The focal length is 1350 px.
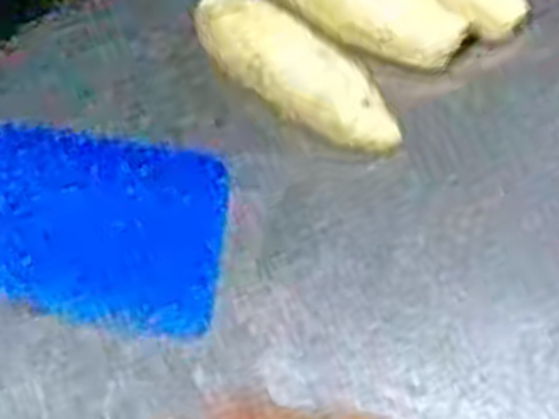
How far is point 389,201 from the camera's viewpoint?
0.565 metres

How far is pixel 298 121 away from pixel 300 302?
8.2cm

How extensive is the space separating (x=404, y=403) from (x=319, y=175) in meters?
0.112

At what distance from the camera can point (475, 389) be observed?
0.514 meters

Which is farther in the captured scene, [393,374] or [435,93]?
[435,93]

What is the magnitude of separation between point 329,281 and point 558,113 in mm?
126

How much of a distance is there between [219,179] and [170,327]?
0.074m

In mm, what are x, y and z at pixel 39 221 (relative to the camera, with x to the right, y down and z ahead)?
(-101, 5, 575)

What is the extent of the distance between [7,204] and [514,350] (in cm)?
22.3

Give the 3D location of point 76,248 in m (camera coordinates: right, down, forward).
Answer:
(-0.084, 0.016, 0.565)

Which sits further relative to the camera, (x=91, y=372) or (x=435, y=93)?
(x=435, y=93)

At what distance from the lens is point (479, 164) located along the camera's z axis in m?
0.569

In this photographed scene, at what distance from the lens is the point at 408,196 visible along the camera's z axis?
56.5 centimetres

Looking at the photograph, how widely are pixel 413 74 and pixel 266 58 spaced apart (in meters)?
0.066

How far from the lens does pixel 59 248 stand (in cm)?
56.5

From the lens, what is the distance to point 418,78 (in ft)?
1.948

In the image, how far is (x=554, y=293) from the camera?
0.534m

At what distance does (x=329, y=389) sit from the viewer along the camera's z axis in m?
0.518

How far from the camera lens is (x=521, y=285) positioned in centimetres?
53.9

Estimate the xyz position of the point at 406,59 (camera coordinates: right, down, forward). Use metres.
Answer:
(0.056, -0.066, 0.591)
